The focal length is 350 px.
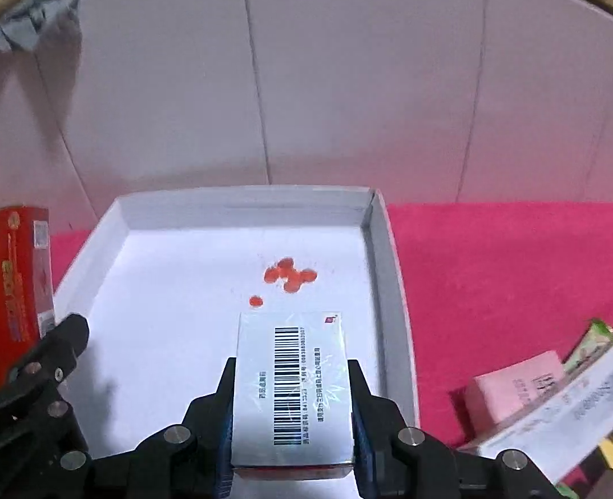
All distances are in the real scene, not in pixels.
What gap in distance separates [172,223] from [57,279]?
5.38 inches

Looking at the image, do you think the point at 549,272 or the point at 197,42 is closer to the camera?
the point at 197,42

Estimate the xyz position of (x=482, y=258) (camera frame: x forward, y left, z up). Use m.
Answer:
(0.294, -0.160, -0.005)

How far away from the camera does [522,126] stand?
0.970 feet

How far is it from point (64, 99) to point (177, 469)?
0.33 meters

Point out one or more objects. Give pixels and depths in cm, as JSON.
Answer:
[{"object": "white tray", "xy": [383, 249], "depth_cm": 26.6}, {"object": "barcode", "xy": [292, 392], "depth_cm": 9.0}, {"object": "pink cloth", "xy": [552, 271], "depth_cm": 27.6}]

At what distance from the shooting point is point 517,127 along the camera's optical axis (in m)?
0.30

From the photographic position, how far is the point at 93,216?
339 millimetres

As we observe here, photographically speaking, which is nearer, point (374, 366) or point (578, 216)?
point (374, 366)

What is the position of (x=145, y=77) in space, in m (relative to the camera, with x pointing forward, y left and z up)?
(0.252, 0.134, 0.149)

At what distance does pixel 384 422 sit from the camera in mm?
81

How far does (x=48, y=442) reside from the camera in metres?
0.07

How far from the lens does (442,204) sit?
1.160 feet

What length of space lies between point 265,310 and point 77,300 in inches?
6.36

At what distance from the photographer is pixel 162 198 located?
12.46 inches

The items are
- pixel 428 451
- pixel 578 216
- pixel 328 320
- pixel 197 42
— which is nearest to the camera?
pixel 428 451

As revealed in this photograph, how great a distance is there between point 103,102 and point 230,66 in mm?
120

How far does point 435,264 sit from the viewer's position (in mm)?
290
